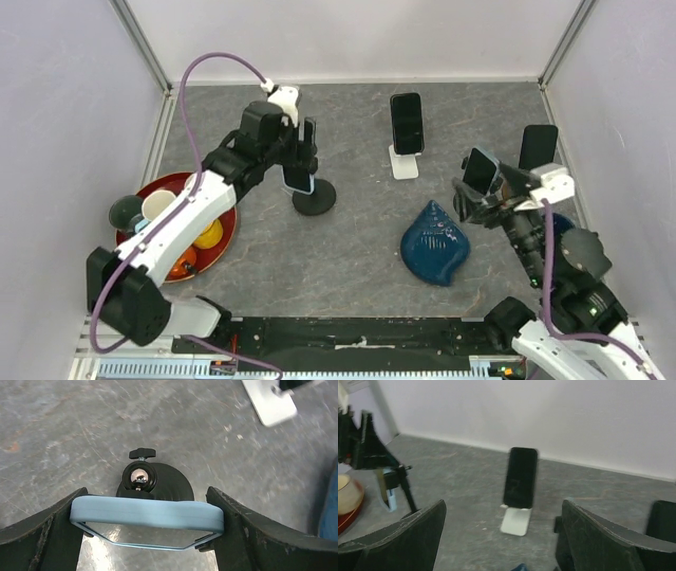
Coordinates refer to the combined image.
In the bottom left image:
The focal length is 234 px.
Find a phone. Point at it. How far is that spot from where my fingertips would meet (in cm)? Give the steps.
Where the fingertips would meet: pixel (148, 492), depth ≈ 14.9 cm
Phone: pixel (146, 515), depth ≈ 10.1 cm
Ahead = object depth − fingertip depth = 10.1 − 14.9 = -4.8 cm
Right of the fingertips ≈ 0.0 cm
Down from the fingertips ≈ 0.4 cm
Total distance = √(ahead² + right² + down²) = √((-4.8)² + 0.0² + 0.4²) = 4.8 cm
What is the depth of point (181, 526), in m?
0.100
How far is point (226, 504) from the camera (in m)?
0.109
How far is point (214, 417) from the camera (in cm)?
37.7
